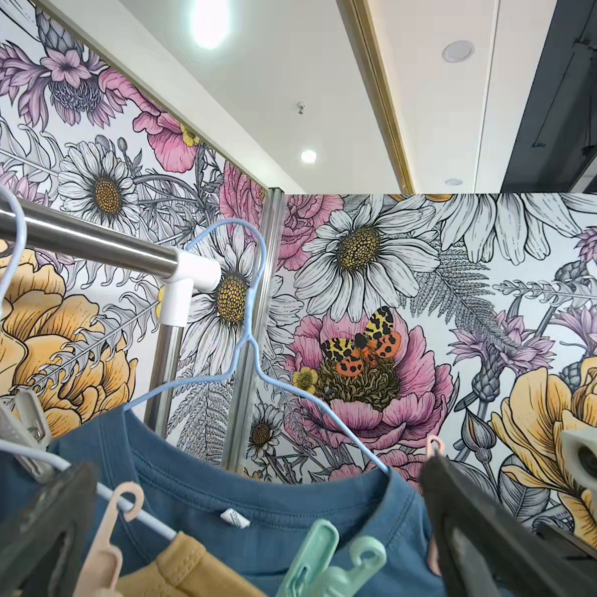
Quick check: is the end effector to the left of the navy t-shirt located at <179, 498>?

no

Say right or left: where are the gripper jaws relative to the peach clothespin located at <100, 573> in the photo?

right

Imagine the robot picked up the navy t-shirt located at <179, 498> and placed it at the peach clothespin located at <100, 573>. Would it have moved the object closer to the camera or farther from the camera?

closer

